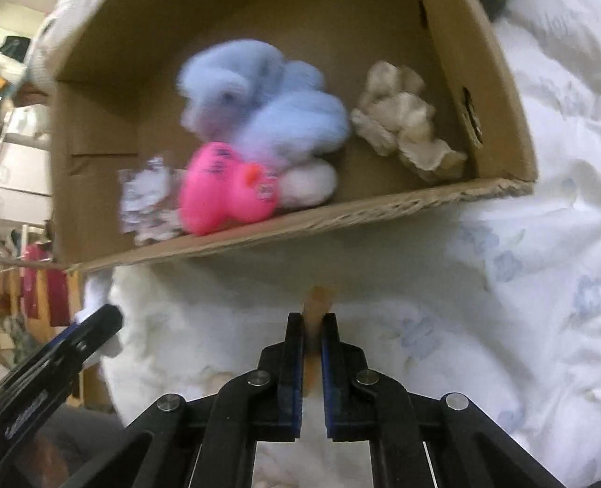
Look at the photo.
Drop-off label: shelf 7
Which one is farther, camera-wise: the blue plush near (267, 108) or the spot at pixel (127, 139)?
the spot at pixel (127, 139)
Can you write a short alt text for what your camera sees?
A gripper reaches toward an open box of soft toys and crumpled items on a floral sheet.
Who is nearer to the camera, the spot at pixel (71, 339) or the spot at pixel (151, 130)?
the spot at pixel (71, 339)
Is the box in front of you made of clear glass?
No, it's cardboard.
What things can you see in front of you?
I can see a cardboard box, a blue plush toy, a bright pink toy, crumpled beige and whitish items, and a floral sheet.
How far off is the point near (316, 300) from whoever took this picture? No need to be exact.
around 12 centimeters
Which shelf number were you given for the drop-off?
Shelf 7.
